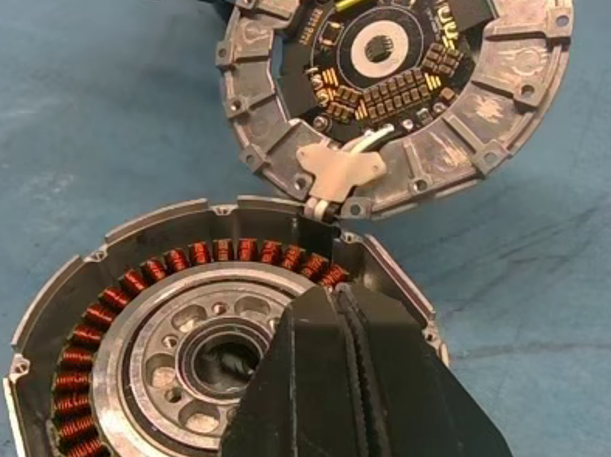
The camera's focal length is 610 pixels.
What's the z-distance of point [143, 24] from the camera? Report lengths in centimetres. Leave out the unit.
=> 30.0
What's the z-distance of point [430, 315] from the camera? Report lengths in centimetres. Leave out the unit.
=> 13.9
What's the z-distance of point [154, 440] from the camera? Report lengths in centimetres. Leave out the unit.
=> 12.5
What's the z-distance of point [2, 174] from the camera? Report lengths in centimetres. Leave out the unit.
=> 22.5
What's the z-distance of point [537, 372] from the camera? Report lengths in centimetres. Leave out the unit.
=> 17.1
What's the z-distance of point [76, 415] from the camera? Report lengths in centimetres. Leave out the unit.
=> 13.2
